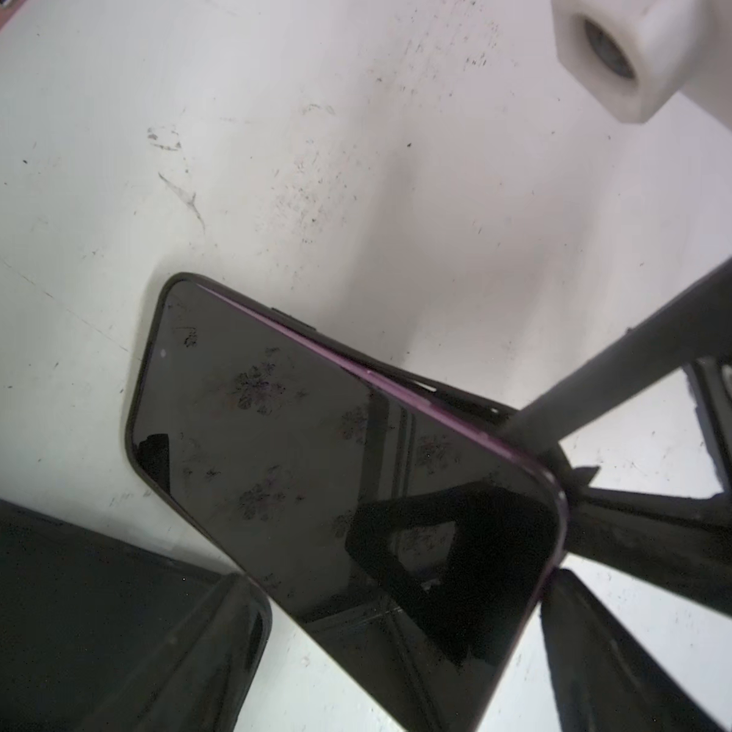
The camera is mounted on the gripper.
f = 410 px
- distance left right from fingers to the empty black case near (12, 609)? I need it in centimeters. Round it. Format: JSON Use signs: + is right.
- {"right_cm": -14}
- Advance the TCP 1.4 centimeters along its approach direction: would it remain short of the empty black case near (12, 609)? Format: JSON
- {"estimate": true}
